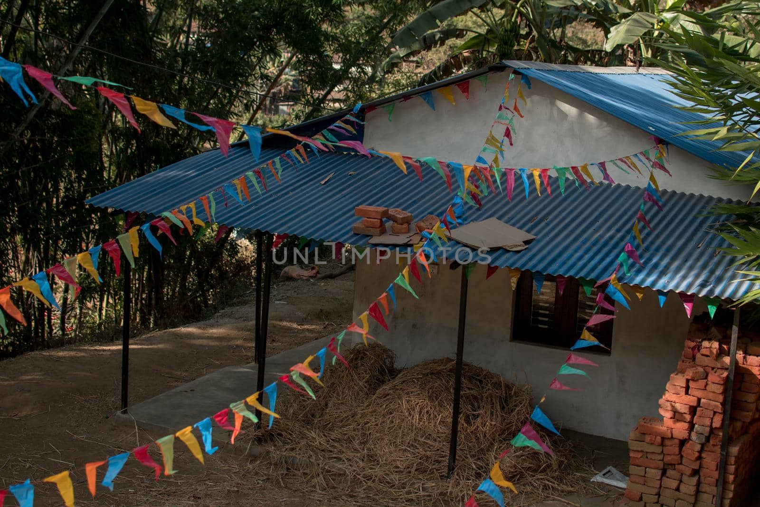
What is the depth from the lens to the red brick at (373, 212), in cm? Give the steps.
Edges: (354, 210), (386, 213)
Actual size across the line of sight ~ 30.3 cm
Size in the image = sqrt((386 - 354)**2 + (213 - 210)**2) = 32 px
Focal length ~ 740 px
Distance from the camera = focal length * actual size / size in the image = 740 * 30.3 / 32 = 700.7 cm
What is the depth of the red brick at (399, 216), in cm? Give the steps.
Edges: (387, 212), (412, 221)
Actual size across the line of sight ~ 25.2 cm
Size in the image = sqrt((412 - 387)**2 + (221 - 212)**2) = 27 px
Distance from the camera = focal length * actual size / size in the image = 740 * 25.2 / 27 = 690.7 cm
